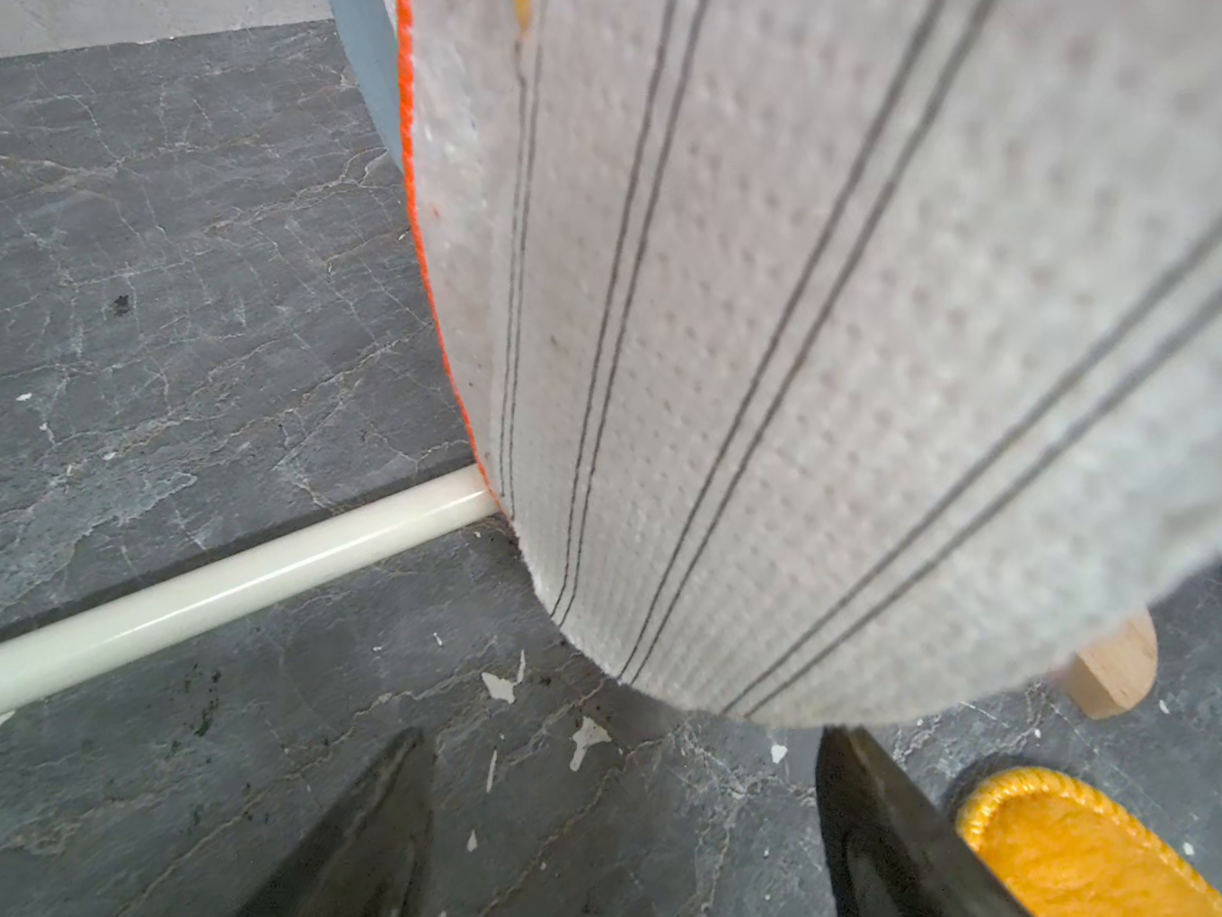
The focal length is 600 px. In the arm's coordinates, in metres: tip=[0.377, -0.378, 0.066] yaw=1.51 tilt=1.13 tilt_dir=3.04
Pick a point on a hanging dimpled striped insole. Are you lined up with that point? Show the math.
Hanging dimpled striped insole: pixel (887, 291)
Going straight down, the gripper lands at: (610, 818)
Error right in the image ≈ 0.012 m
Error up in the image ≈ 0.015 m
Image right, in the arm's axes = (cos(yaw), sin(yaw)) = (cos(1.51), sin(1.51)) = (0.061, 0.998)
Image up, in the arm's axes = (-sin(yaw), cos(yaw)) = (-0.998, 0.061)
Move = error right × image right + error up × image up = 0.012 × (0.061, 0.998) + 0.015 × (-0.998, 0.061) = (-0.014, 0.013) m
Target = tip + move = (0.377, -0.378) + (-0.014, 0.013) = (0.363, -0.365) m
Length of the move = √((-0.014)² + 0.013²) = 0.019 m
Lined up (within 0.02 m)? 0.019 < 0.02, so yes
